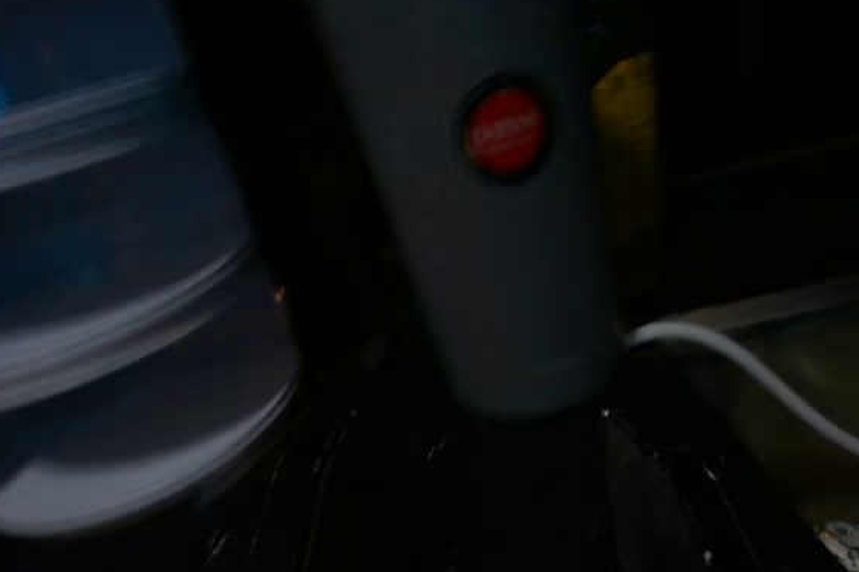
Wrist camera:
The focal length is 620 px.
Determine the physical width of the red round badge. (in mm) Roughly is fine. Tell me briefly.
Just about 39 millimetres.

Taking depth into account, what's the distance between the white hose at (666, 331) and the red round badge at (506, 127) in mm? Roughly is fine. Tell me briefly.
Roughly 194 millimetres.

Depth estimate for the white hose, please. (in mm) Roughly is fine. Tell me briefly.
The camera is 403 millimetres from the white hose.

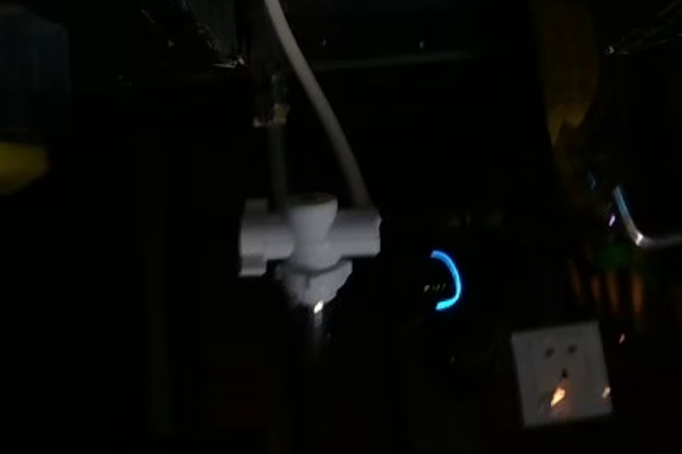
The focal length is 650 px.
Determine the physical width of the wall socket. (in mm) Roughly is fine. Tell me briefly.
Just about 80 millimetres.

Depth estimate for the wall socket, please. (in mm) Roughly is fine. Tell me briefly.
The camera is 589 millimetres from the wall socket.

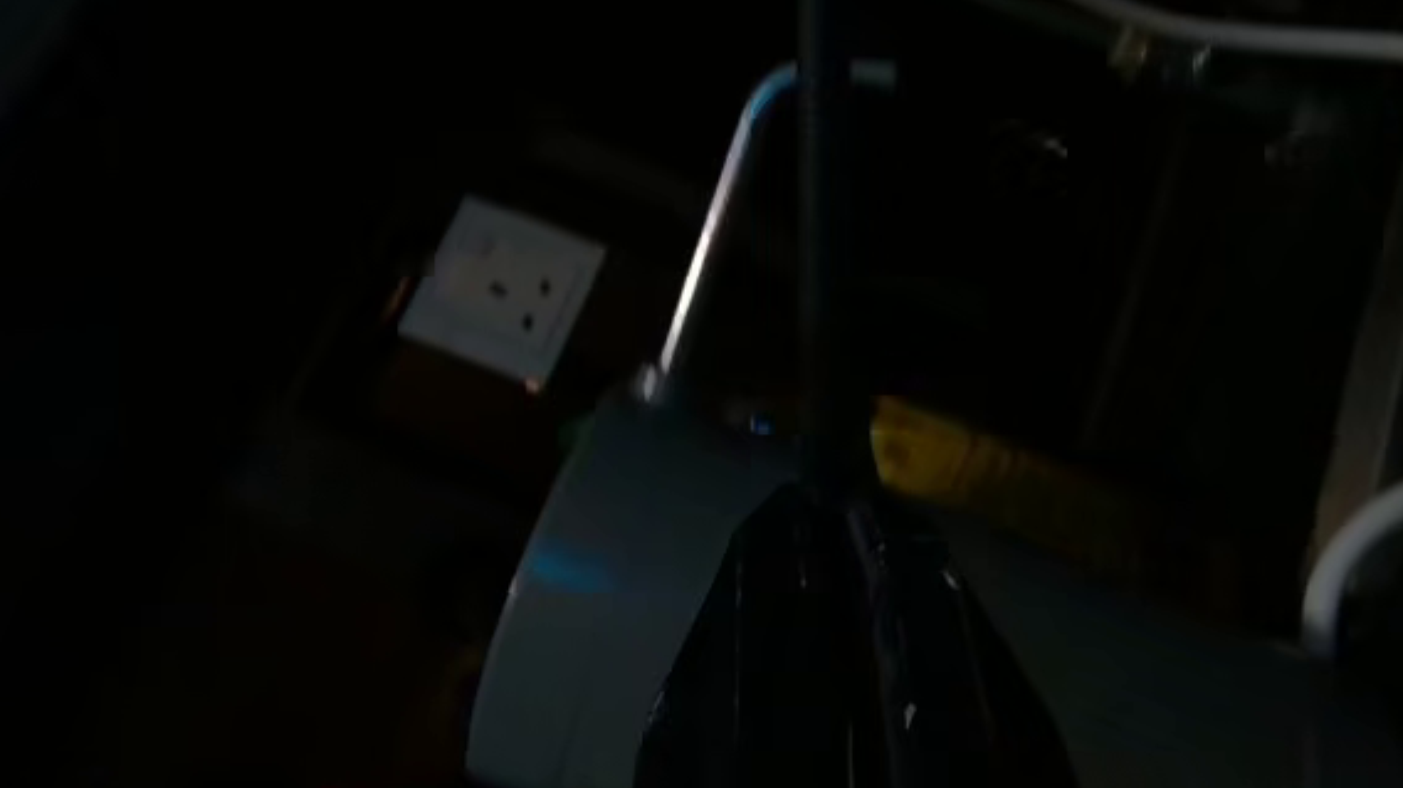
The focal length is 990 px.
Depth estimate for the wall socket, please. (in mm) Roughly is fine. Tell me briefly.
The camera is 506 millimetres from the wall socket.

